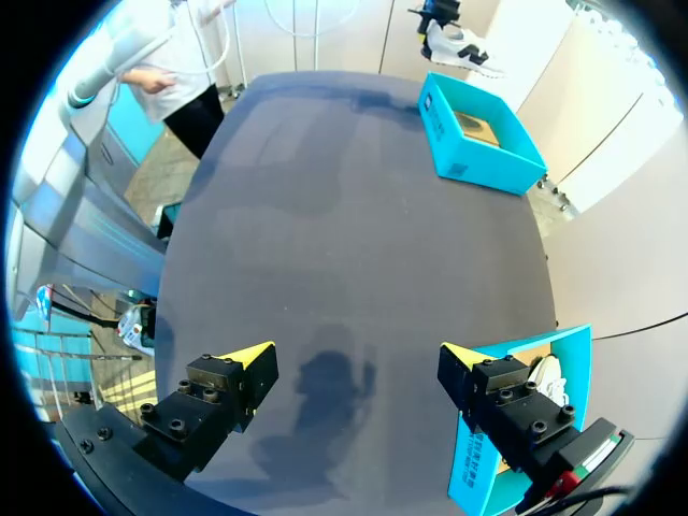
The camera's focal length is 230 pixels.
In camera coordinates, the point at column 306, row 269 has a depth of 16.1 inches.
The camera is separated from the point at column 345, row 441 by 12.4 inches.
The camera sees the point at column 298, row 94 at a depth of 23.4 inches.
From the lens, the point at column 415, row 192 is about 19.3 inches away.
